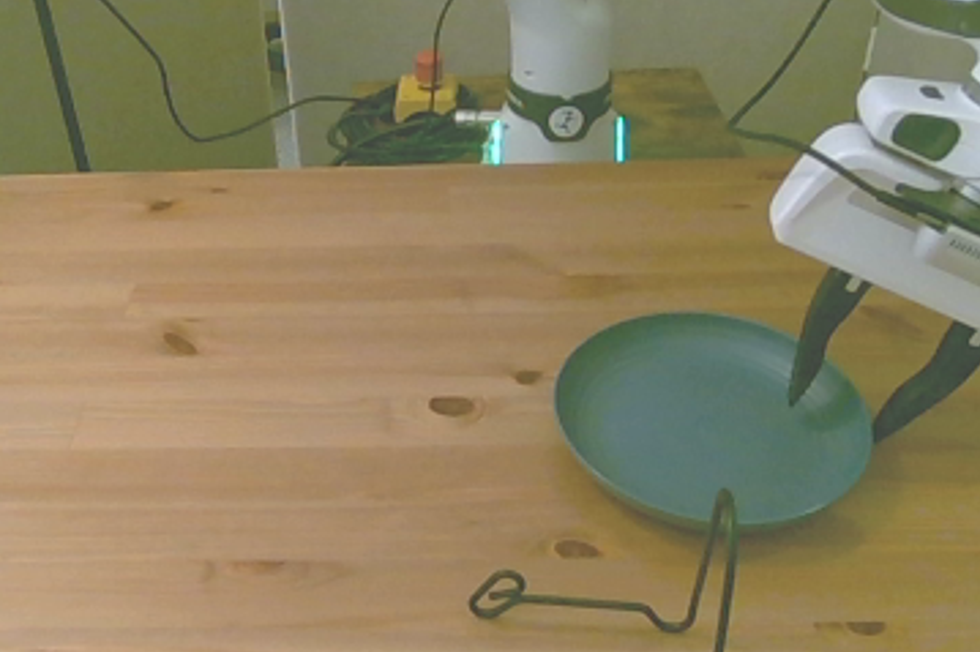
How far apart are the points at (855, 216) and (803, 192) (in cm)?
3.3
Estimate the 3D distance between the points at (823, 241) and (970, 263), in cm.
7.8
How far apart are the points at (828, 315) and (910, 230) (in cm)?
7.0
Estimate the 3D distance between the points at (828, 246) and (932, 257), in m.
0.06
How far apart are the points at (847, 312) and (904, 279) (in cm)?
3.8
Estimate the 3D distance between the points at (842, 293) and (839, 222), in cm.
4.9
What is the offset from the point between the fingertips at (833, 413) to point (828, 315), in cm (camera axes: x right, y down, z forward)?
-1.8, -6.4, -3.6
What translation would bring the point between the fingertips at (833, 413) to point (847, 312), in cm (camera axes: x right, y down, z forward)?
-0.8, -6.6, -4.0
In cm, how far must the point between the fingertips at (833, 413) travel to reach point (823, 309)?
8.0
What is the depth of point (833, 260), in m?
0.62
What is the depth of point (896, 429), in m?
0.65
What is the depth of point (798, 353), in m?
0.65
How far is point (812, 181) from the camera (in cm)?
59.2
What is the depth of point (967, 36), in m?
0.56
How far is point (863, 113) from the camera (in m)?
0.57
